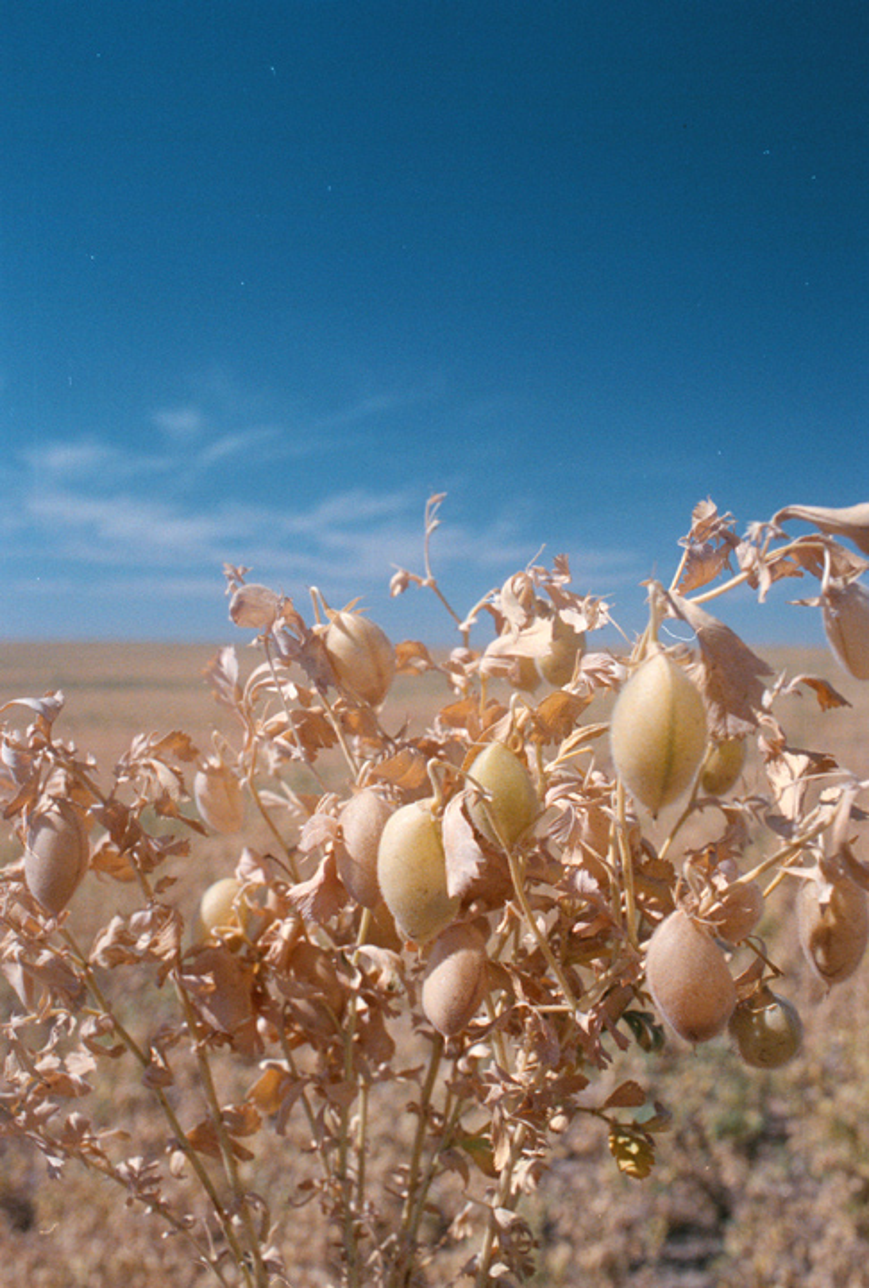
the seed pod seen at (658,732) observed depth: 8.1 in
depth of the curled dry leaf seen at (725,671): 8.4 in
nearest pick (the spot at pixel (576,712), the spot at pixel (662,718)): The spot at pixel (662,718)
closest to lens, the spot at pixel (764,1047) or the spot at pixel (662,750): The spot at pixel (662,750)
